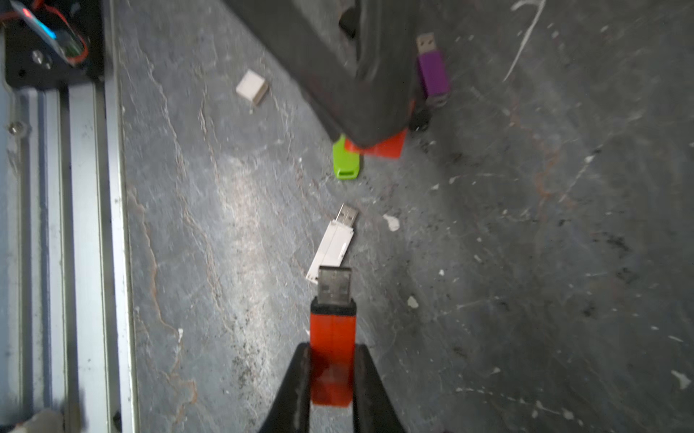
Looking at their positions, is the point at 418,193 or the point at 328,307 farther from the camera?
the point at 418,193

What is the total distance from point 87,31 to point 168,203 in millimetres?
143

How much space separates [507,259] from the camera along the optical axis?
16.7cm

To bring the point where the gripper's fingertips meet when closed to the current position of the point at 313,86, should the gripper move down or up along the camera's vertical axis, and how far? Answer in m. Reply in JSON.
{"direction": "up", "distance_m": 0.079}

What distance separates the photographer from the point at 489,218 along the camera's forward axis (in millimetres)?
170

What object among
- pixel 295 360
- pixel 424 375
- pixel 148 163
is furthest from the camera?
pixel 148 163

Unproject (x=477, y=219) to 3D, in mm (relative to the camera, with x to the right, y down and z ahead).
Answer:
(100, 2, 170)

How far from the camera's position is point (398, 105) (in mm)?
62

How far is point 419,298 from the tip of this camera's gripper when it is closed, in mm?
91

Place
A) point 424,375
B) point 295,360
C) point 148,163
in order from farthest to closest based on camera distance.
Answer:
point 148,163, point 424,375, point 295,360

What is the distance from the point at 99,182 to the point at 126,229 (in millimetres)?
42

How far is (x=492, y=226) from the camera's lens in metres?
0.169

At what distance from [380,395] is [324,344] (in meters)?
0.025

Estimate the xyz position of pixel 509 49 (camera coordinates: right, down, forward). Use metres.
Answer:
(0.132, -0.117, 0.182)

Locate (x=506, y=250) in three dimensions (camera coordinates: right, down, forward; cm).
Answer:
(11.9, 2.2, 16.7)

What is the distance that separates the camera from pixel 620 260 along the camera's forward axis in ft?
0.539

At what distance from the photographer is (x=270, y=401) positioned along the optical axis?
163 millimetres

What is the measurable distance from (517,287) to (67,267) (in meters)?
0.321

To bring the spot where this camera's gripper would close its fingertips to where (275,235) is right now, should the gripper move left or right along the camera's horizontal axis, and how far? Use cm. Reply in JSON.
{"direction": "left", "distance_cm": 4.3}

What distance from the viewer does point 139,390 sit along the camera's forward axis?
0.167m

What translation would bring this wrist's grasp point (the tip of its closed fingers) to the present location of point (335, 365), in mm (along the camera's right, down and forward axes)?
(0, 0, -7)

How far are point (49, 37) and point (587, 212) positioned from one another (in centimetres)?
39.1

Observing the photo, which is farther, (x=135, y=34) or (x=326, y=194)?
(x=135, y=34)

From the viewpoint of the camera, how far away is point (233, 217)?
177 millimetres

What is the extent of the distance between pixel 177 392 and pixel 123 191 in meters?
0.141

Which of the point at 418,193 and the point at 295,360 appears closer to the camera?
the point at 295,360

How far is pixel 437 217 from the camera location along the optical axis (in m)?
0.171
